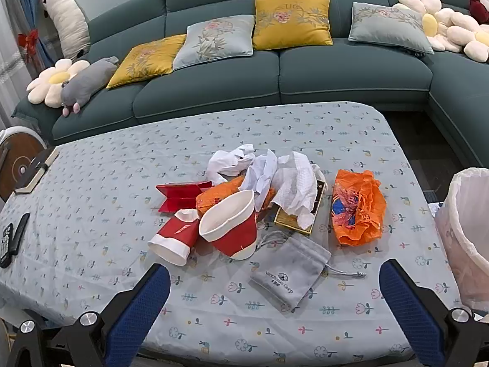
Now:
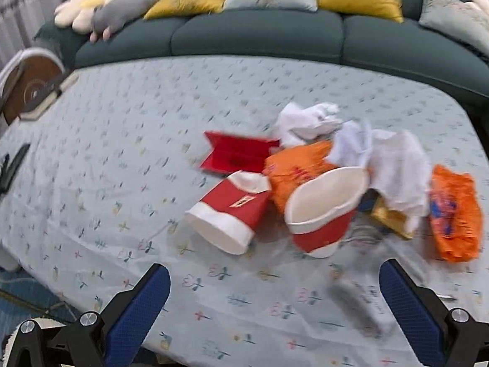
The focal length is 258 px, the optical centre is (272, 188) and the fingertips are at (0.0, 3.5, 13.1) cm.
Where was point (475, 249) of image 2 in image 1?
[376, 231]
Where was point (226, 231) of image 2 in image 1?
[174, 250]
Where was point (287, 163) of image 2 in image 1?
[210, 196]
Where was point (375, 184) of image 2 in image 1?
[275, 198]
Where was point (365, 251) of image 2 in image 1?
[276, 250]
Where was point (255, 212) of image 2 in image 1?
[191, 234]
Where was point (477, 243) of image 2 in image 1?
[377, 226]
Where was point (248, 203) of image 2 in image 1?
[186, 229]
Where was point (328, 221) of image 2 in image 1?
[228, 230]
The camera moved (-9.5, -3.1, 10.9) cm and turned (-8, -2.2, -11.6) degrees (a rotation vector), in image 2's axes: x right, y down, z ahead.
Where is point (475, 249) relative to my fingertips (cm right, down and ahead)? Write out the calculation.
Same point in image 1: (376, 231)
Lens distortion: too large to triangulate
Estimated depth ≈ 22.6 cm
Right of the camera ≈ 23.7 cm
Down from the camera ≈ 7.2 cm
From the fingertips = (right, down, depth) - fingertips = (23.7, 7.2, 22.6) - (0.0, 3.5, 13.1) = (23.7, 3.7, 9.5) cm
Between the fingers? no
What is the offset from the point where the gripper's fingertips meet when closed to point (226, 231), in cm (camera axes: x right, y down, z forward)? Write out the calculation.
Same point in image 1: (174, 250)
Lens distortion: too large to triangulate
Estimated depth ≈ 23.2 cm
Right of the camera = (x - centre x) × depth / focal length = (226 - 272) × 23.2 / 258 = -4.1 cm
Down from the camera = (y - centre y) × depth / focal length = (231 - 188) × 23.2 / 258 = 3.9 cm
From the fingertips = (right, down, depth) - fingertips = (-4.1, 3.9, 23.2) - (0.0, 3.5, 13.1) = (-4.1, 0.4, 10.1) cm
Between the fingers? no
